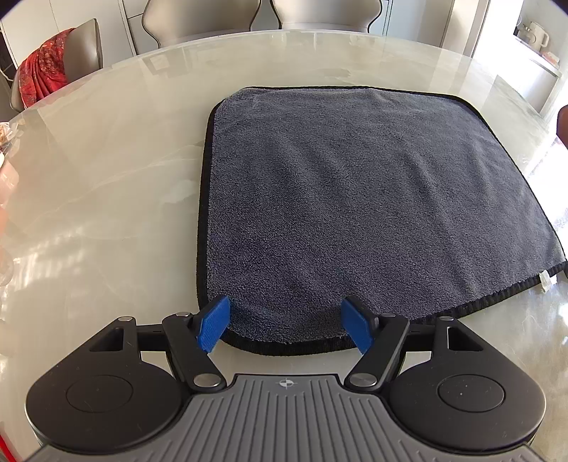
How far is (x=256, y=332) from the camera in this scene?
0.483ft

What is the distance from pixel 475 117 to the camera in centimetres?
28.1

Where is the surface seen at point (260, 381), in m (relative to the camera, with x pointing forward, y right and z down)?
(0.060, -0.006, 0.036)

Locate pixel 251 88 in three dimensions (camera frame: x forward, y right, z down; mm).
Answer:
(279, -39, -180)

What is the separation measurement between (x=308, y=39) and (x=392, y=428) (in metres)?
0.545

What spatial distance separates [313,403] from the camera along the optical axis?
53mm

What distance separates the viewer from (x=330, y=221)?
18.5 centimetres

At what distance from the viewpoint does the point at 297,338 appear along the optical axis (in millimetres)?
145

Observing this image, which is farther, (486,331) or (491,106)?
(491,106)

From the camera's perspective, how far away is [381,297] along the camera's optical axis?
0.516 ft

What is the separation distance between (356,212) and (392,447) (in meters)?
0.167

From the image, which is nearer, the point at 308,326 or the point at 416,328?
the point at 416,328

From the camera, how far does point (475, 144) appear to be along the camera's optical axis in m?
0.245

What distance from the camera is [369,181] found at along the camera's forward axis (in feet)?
0.673

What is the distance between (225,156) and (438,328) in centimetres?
20.3

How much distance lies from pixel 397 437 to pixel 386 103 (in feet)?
1.067

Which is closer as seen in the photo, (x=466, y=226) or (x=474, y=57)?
(x=466, y=226)

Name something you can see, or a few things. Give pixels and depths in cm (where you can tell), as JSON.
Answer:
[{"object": "dark grey towel", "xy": [373, 198], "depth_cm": 19.6}, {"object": "white kettle", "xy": [535, 34]}, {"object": "red cloth", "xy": [44, 76]}, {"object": "pale marble table", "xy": [99, 198], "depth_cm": 20.7}]
